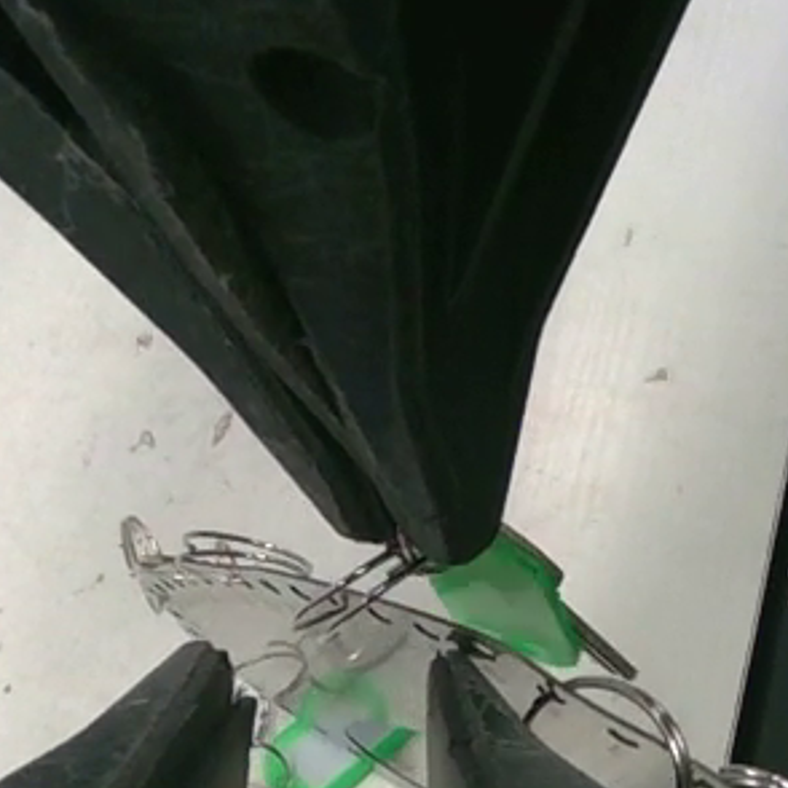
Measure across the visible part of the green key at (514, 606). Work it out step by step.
True span ~ 1.4 cm
Opposite edges: (487, 634), (555, 566)
Span in the image = sqrt((555 - 487)**2 + (634 - 566)**2) = 96 px
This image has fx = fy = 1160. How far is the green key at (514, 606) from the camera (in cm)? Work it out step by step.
Distance from the camera = focal length * true span / span in the image = 1160 * 1.4 / 96 = 16.9 cm
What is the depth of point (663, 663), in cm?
28.4
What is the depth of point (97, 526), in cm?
33.5
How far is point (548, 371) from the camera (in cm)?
32.9
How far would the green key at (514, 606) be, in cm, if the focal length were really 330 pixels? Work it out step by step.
Distance from the camera = focal length * true span / span in the image = 330 * 1.4 / 96 = 4.8 cm
